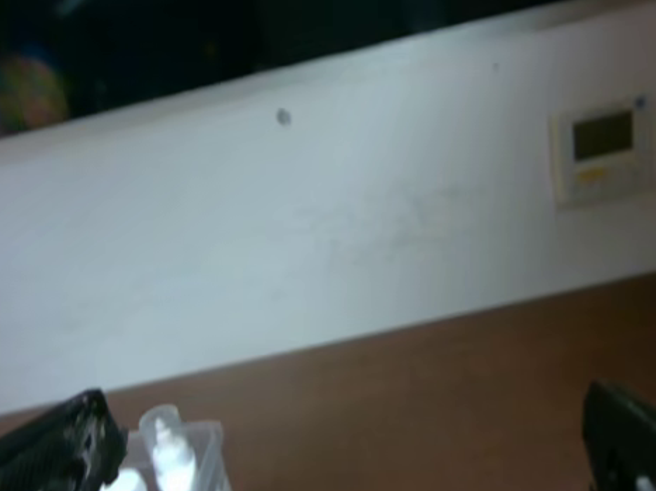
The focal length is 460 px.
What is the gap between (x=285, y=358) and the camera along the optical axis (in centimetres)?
67.7

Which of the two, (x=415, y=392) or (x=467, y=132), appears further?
(x=467, y=132)

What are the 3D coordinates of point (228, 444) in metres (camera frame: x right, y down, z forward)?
(-0.115, 0.230, 0.524)

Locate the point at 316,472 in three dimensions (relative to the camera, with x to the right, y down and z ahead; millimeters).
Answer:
(-11, 226, 452)

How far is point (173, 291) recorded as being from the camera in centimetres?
66.5

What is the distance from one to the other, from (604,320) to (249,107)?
0.536 metres

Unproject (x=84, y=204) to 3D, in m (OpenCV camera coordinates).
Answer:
(-0.333, -0.057, 0.623)

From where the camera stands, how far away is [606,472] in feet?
0.281

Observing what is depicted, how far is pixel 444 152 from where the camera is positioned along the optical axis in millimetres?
614

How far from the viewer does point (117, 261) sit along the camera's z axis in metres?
0.649

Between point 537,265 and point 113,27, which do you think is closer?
point 113,27

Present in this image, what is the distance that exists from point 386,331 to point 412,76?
0.360 metres

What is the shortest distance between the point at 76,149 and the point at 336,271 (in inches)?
15.29

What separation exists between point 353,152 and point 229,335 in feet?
1.077

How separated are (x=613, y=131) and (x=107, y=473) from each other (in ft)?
2.285

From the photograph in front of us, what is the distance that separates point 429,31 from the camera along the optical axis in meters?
0.567

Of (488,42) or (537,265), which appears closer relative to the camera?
(488,42)

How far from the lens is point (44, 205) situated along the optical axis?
622 millimetres

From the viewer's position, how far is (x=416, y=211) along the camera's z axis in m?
0.639

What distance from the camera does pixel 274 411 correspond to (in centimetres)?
56.1

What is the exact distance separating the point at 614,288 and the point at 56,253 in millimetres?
799
